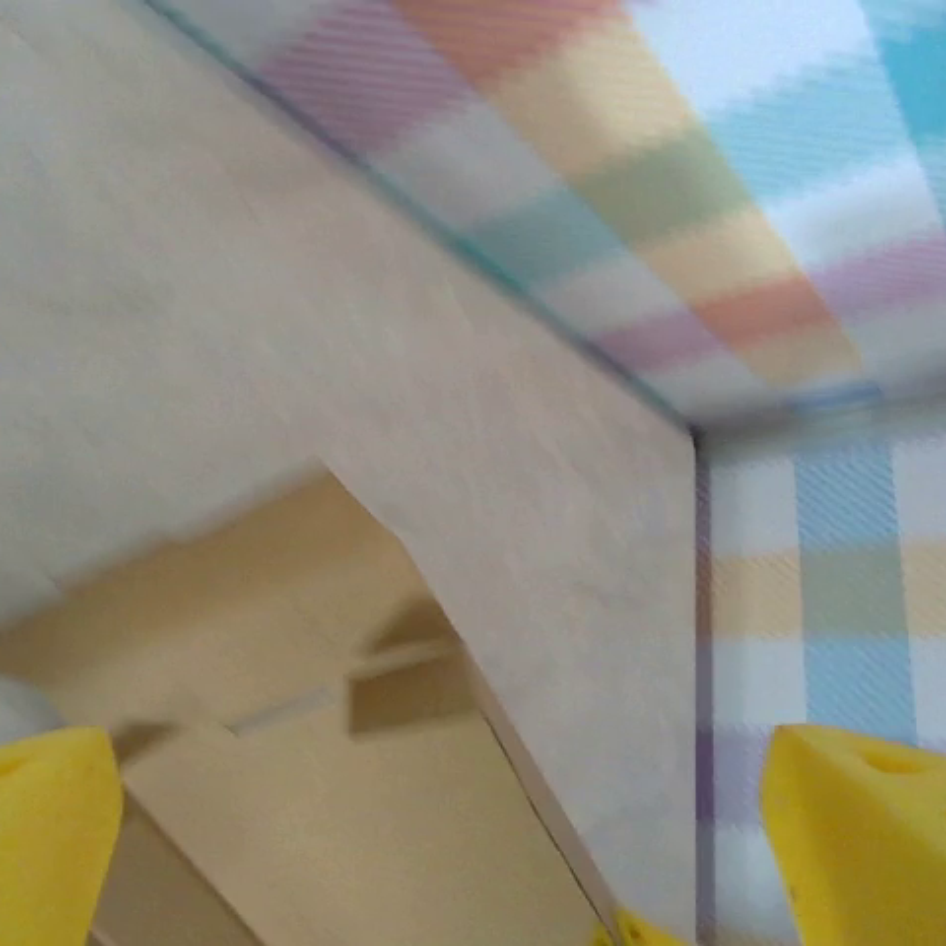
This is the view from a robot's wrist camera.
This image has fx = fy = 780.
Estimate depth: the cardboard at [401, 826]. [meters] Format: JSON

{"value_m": 0.26}

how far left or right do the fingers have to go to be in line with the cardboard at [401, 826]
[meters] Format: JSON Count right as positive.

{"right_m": -0.01}

